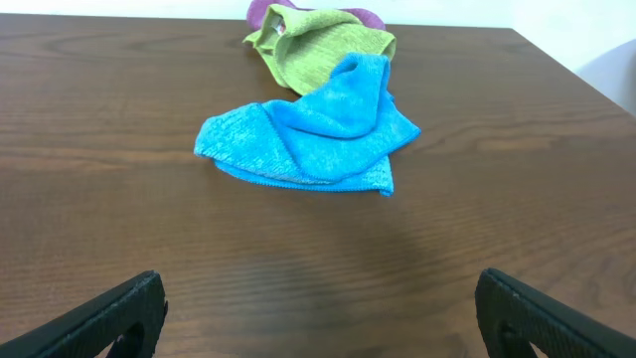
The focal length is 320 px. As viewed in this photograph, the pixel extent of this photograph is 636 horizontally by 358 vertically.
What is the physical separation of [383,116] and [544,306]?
0.278 metres

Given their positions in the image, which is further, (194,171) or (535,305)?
(194,171)

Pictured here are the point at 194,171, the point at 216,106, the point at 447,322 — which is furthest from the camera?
the point at 216,106

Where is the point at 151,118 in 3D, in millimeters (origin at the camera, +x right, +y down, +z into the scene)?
(-177, -64, 347)

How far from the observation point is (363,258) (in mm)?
255

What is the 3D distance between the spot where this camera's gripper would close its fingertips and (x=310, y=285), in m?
0.148

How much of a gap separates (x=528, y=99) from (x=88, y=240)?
1.764ft

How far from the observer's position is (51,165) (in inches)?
11.41

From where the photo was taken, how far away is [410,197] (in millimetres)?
303

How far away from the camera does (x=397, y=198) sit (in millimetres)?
302

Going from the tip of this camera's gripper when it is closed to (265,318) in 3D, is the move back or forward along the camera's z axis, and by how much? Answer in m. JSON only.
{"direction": "forward", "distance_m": 0.122}

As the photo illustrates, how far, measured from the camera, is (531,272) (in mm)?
259

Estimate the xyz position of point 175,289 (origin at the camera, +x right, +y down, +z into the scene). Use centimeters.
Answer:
(-9.8, 7.9, 22.5)

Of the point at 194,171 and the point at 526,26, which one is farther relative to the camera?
the point at 526,26

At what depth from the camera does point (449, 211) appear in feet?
0.972

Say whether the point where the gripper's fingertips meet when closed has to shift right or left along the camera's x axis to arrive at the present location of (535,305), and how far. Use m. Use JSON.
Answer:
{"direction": "right", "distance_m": 0.049}

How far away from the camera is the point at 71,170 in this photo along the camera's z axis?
0.946ft

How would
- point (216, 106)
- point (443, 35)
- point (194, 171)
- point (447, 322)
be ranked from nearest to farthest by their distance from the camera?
point (447, 322) → point (194, 171) → point (216, 106) → point (443, 35)

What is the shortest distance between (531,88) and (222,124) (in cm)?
45.4

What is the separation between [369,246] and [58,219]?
0.249 metres

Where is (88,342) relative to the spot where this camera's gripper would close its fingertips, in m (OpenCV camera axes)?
(-0.046, -0.001, -0.029)

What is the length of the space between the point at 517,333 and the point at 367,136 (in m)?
0.257

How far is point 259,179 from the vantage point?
0.299m

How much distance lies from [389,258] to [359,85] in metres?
0.176

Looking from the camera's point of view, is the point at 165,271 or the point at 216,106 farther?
the point at 216,106

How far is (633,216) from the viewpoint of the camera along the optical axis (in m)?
0.314

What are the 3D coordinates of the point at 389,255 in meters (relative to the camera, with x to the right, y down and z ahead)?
(0.060, 0.062, 0.259)
